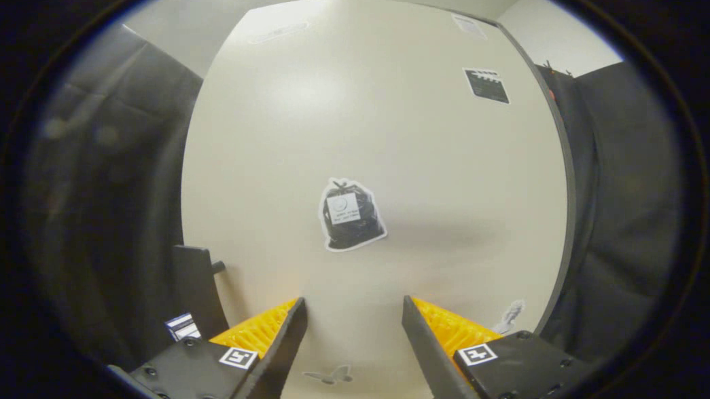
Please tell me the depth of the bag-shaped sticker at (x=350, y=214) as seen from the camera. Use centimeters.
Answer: 14.3 cm
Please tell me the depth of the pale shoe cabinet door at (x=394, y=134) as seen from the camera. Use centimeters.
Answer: 14.7 cm
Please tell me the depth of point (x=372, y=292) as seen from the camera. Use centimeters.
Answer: 13.8 cm
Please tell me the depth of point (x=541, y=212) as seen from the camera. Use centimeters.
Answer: 13.6 cm
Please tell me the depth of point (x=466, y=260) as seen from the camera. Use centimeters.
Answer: 13.6 cm
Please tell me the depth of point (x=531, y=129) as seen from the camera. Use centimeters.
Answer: 14.3 cm
